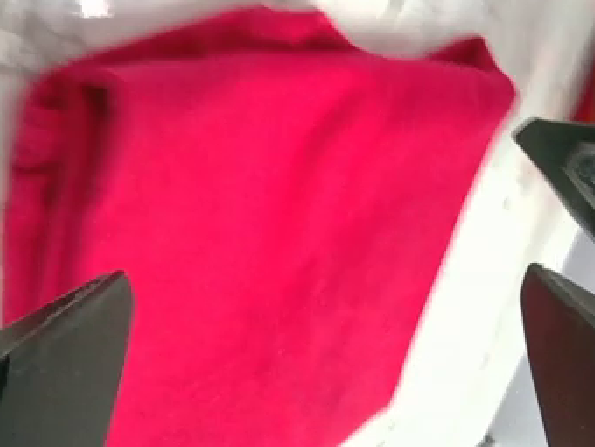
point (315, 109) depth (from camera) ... 0.22 m
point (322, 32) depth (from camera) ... 0.22 m
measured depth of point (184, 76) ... 0.18 m
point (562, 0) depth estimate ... 0.40 m
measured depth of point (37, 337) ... 0.10 m
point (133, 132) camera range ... 0.17 m
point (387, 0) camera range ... 0.27 m
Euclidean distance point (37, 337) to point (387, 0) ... 0.21 m
